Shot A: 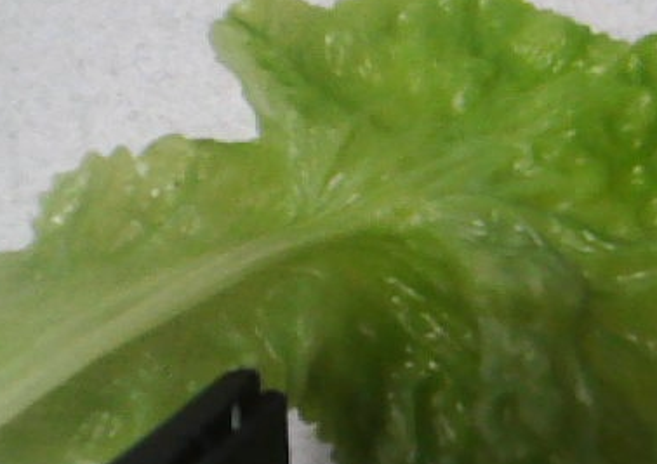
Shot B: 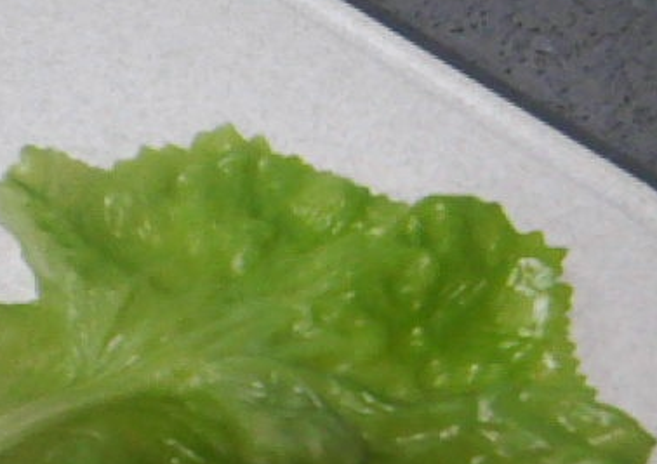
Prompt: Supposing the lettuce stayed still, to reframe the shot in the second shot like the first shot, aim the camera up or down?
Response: down

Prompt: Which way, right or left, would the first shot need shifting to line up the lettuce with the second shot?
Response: left

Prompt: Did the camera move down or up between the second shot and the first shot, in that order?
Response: down

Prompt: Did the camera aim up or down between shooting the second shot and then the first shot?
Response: down

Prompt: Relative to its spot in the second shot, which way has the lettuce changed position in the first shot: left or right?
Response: right

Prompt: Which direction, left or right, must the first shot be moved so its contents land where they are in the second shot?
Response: left

